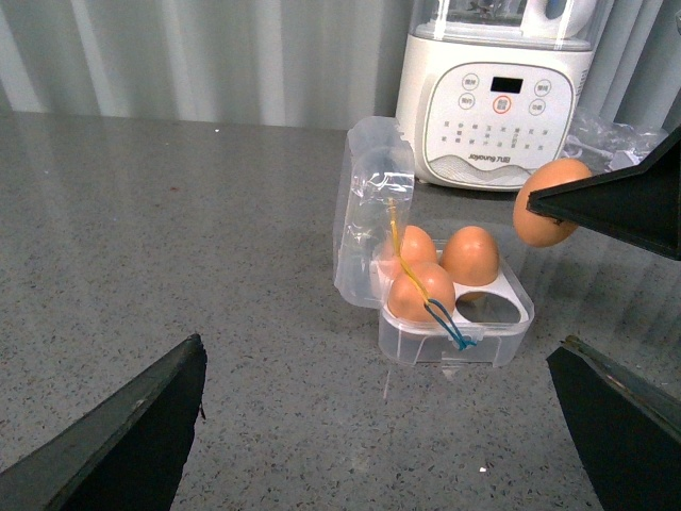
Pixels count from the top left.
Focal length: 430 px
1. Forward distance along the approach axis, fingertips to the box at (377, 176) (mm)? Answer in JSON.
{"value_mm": 145}
